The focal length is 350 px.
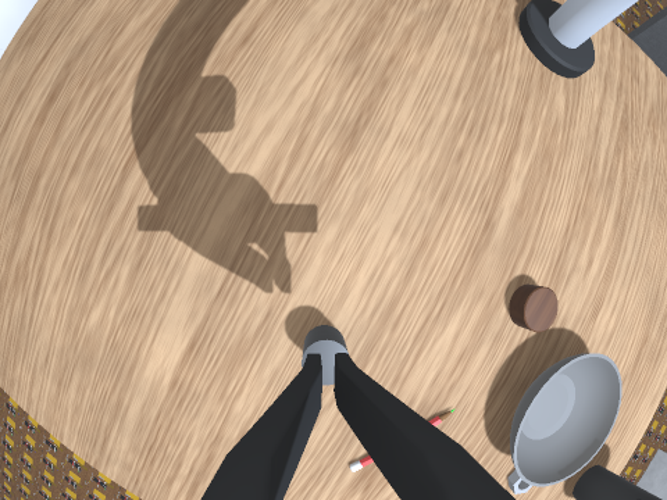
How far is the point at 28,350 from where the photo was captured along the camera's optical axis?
23.6 centimetres

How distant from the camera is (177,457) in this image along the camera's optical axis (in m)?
0.244

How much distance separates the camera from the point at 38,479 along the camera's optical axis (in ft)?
3.472

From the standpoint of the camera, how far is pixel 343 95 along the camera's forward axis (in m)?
0.253

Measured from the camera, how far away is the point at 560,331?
262mm

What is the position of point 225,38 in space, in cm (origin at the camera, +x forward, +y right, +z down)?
(24.9, -8.9, -18.3)

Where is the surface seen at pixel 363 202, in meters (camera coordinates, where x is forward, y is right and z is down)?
(0.253, 0.022, -0.035)

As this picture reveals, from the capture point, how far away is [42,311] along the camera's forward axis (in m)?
0.238

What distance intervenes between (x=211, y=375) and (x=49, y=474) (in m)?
1.884

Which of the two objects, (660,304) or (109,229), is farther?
(660,304)

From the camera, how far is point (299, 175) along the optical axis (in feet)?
0.824

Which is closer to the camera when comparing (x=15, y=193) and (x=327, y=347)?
(x=327, y=347)

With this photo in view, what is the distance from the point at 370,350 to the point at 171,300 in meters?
0.157

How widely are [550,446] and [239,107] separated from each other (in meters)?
0.412

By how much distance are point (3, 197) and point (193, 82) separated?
238 mm

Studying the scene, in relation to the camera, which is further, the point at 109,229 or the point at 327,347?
the point at 109,229

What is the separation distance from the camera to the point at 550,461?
23.9cm
